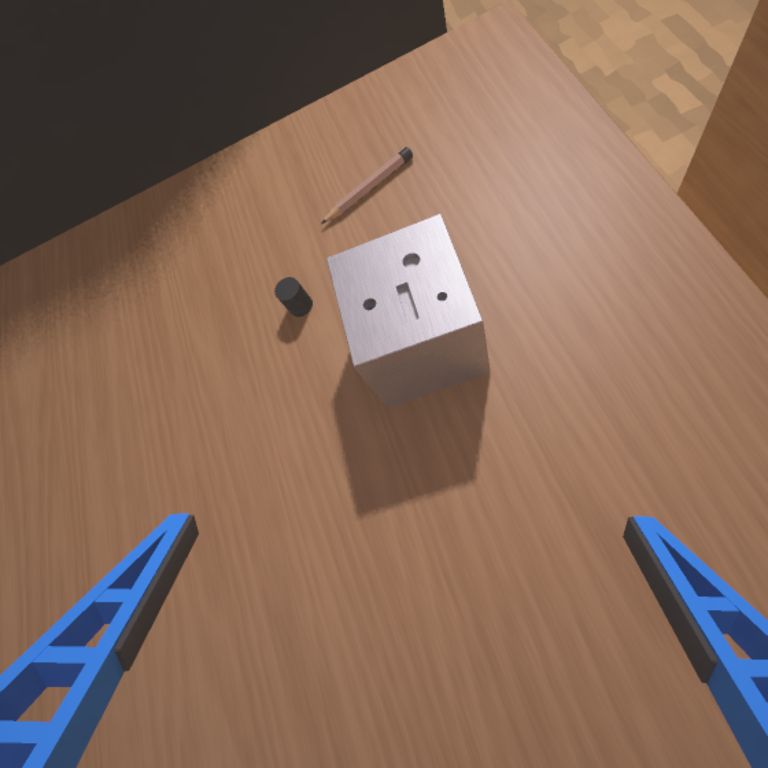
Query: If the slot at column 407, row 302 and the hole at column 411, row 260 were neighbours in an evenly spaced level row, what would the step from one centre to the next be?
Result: About 1.1 in
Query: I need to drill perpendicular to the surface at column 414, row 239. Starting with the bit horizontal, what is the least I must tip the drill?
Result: About 90°
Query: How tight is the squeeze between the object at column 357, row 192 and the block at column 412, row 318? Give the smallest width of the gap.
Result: About 3.7 in
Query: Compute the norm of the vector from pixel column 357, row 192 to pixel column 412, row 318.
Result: About 7.0 in
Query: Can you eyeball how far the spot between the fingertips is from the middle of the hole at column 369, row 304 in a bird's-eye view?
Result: About 5.4 in
